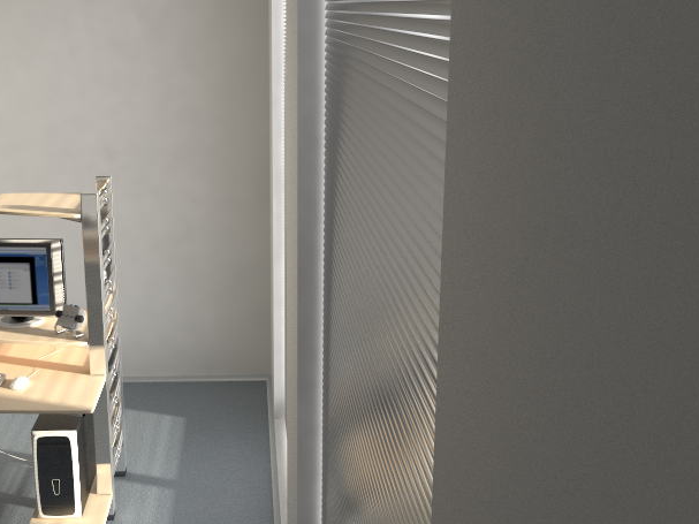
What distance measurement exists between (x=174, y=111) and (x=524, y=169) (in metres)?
5.84

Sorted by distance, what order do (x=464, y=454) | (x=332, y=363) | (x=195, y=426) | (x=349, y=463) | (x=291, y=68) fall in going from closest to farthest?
1. (x=464, y=454)
2. (x=349, y=463)
3. (x=332, y=363)
4. (x=291, y=68)
5. (x=195, y=426)

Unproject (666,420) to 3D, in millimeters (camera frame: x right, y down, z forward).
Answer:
(96, 48, 317)

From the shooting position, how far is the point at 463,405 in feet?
2.01

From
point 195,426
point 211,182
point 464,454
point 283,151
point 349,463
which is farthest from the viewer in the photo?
point 211,182

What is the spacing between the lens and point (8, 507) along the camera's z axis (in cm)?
482

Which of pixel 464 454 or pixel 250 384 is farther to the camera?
pixel 250 384

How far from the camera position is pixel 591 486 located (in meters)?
0.39

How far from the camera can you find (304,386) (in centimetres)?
282

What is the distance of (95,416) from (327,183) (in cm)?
250

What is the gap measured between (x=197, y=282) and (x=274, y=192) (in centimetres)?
117

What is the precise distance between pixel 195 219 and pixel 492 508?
588 cm

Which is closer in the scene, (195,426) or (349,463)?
(349,463)

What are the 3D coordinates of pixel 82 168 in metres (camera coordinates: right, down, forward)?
(-1.64, -0.57, 6.17)

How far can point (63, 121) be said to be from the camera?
6.09 meters

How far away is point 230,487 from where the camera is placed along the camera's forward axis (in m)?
5.09

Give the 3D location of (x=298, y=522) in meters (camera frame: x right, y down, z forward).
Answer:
(-0.15, 0.75, 2.92)

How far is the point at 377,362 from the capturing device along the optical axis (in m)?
1.58

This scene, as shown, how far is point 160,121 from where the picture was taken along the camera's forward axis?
6145 millimetres

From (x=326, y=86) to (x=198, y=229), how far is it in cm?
386

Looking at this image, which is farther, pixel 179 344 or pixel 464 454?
pixel 179 344

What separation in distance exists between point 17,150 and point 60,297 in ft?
5.83

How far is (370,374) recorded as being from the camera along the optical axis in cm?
168
